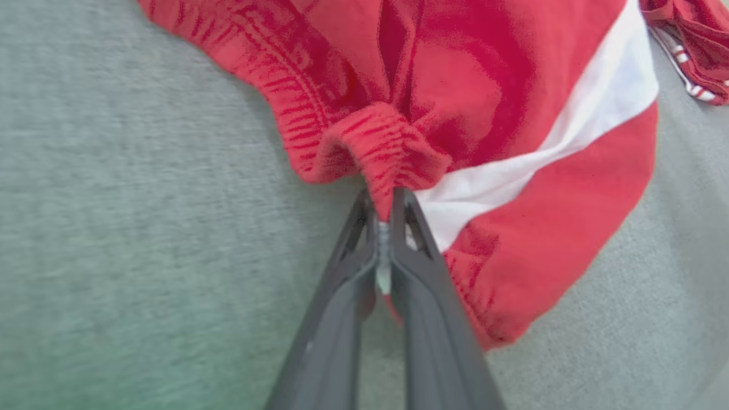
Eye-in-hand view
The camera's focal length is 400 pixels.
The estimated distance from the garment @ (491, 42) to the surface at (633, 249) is thirteen centimetres.
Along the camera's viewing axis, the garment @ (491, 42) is eleven centimetres out.
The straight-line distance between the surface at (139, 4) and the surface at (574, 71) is fourteen centimetres.
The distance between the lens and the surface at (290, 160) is twelve centimetres.
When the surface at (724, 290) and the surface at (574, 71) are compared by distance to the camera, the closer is the surface at (574, 71).
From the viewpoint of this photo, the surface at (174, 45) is twelve centimetres away.
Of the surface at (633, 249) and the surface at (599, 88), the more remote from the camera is the surface at (633, 249).
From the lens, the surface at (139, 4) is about twelve centimetres away.
